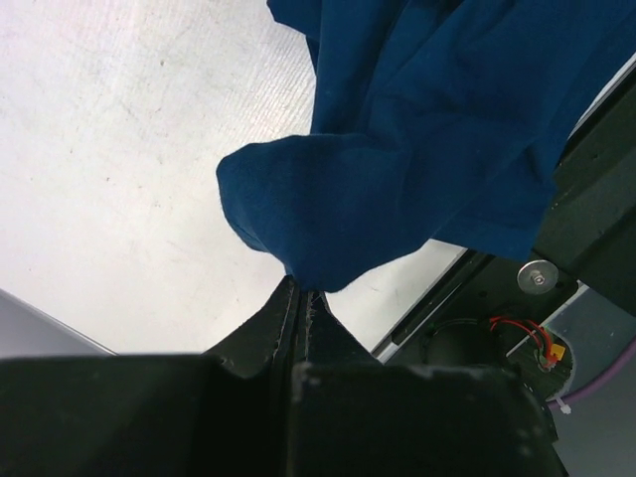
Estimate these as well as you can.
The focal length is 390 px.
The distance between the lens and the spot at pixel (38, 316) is forty-one centimetres.
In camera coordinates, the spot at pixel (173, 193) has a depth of thirty-two centimetres.
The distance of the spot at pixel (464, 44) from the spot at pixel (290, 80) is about twelve centimetres.
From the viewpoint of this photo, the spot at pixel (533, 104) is twenty-two centimetres away.
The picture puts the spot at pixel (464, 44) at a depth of twenty-two centimetres.
